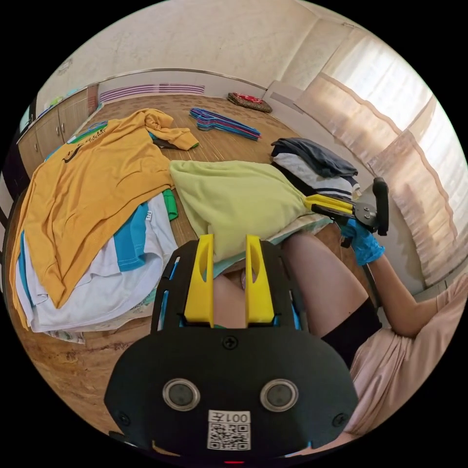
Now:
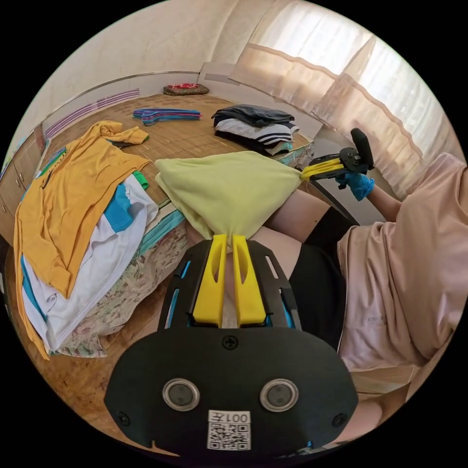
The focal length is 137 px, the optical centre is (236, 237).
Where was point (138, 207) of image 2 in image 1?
[152, 256]
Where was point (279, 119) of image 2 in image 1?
[345, 173]
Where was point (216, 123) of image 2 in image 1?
[275, 152]
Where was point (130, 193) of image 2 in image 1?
[151, 220]
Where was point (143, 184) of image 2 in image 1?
[170, 213]
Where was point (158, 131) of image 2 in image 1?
[209, 141]
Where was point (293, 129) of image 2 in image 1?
[354, 188]
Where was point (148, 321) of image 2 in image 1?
[137, 326]
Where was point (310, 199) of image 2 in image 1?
[353, 288]
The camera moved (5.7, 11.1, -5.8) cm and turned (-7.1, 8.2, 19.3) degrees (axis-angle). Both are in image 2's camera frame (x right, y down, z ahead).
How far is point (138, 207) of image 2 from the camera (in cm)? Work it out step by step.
Same point in image 1: (152, 256)
Lens distortion: too large to triangulate
Depth ≈ 23.0 cm
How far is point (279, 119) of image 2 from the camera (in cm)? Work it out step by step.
Same point in image 1: (345, 173)
Lens distortion: too large to triangulate
Depth ≈ 44.8 cm
